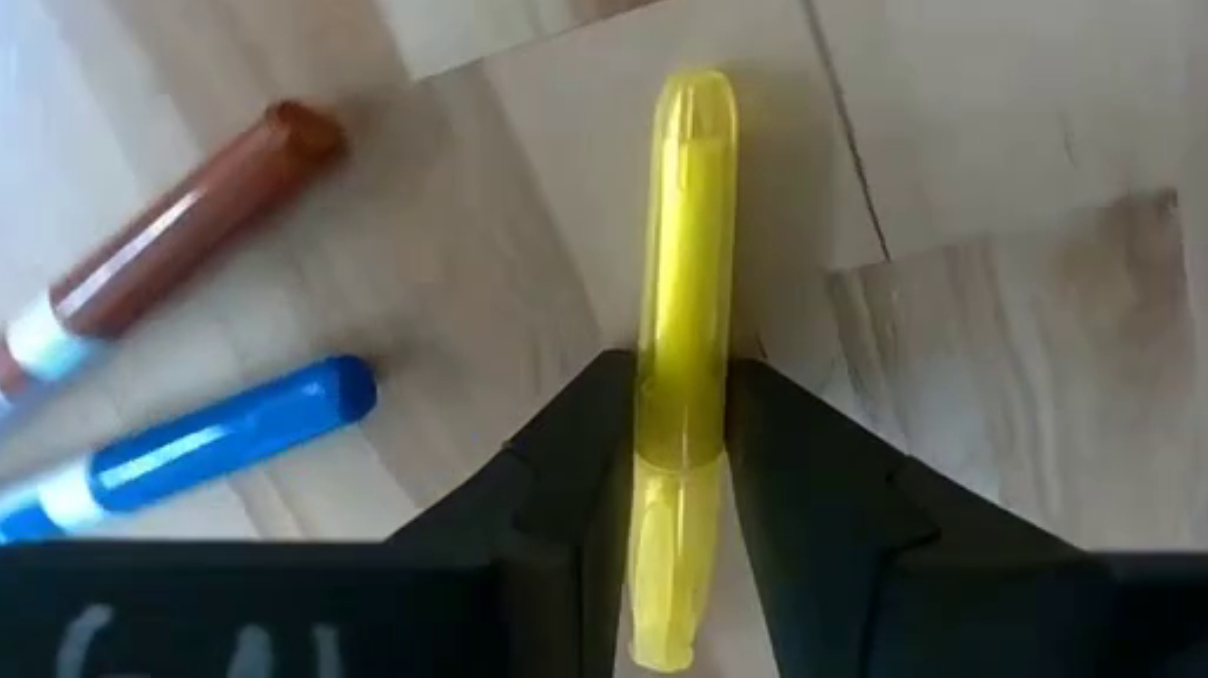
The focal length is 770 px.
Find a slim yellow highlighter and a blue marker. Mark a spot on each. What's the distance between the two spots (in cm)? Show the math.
Slim yellow highlighter: at (693, 208), depth ≈ 9.0 cm
Blue marker: at (309, 403), depth ≈ 10.1 cm
Difference in the image plane ≈ 5.6 cm
Depth difference = 10.1 - 9.0 = 1.1 cm
Total distance = √(difference in the image plane² + depth difference²) = √(5.6² + 1.1²) = 5.7 cm
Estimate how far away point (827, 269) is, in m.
0.095
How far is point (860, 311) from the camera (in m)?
0.096
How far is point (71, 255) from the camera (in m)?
0.105
